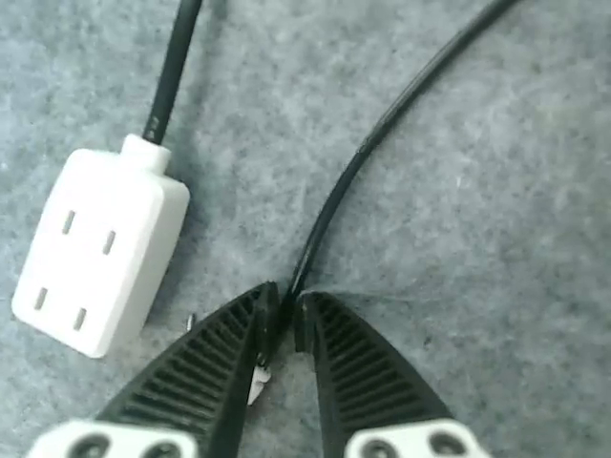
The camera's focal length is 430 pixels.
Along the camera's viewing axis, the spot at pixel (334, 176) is 11.4 centimeters out.
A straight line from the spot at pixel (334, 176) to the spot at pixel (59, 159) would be 8.4 centimeters long.
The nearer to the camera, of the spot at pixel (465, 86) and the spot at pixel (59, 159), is the spot at pixel (465, 86).
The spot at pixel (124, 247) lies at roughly 10.7 centimeters from the camera.
